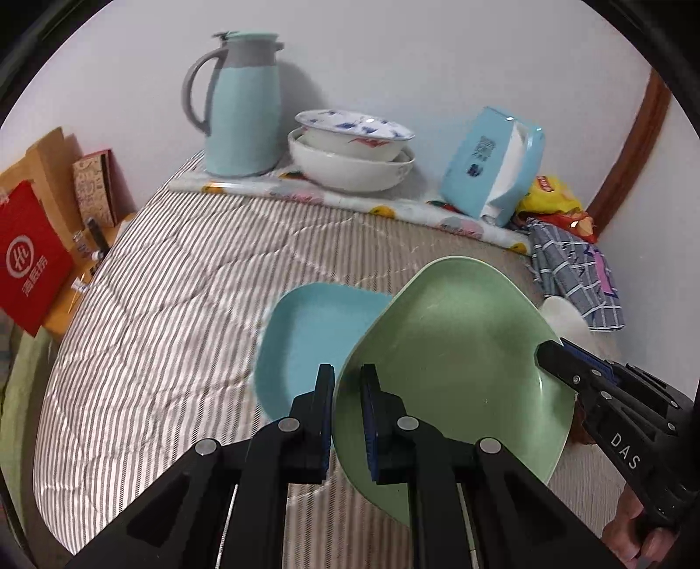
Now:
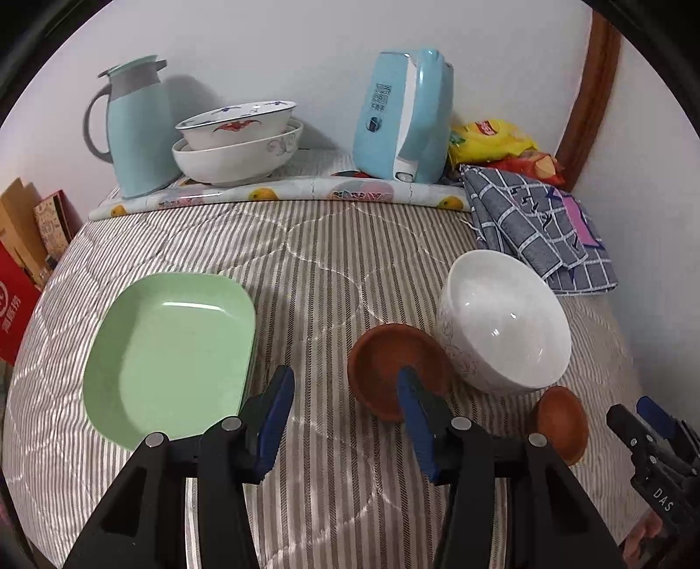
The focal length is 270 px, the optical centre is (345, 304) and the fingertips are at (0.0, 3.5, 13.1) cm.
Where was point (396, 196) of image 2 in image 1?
[484, 236]
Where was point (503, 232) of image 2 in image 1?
[556, 279]
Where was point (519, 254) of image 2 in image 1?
[567, 298]
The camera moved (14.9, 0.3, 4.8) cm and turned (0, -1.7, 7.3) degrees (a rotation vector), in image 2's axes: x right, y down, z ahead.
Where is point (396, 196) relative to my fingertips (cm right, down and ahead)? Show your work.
Match in image 1: (484, 236)
Lens distortion: too large to triangulate
Depth by eye ≈ 31.8 cm
Right of the camera ≈ 6.4 cm
Down from the camera ≈ -13.6 cm
Offset = (right, down, depth) - fingertips = (6.4, -13.6, 31.8) - (0.0, 3.5, 13.1) = (6.4, -17.1, 18.7) cm
Would closing now pinch that exact spot? no
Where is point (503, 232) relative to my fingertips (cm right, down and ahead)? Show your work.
Match in image 1: (556, 279)
Lens distortion: too large to triangulate
Depth by eye ≈ 26.8 cm
Right of the camera ≈ 18.4 cm
Down from the camera ≈ -8.4 cm
Offset = (right, down, depth) - fingertips = (18.4, -8.4, 26.8) - (0.0, 3.5, 13.1) = (18.4, -11.9, 13.7) cm
Would closing now pinch that exact spot? no
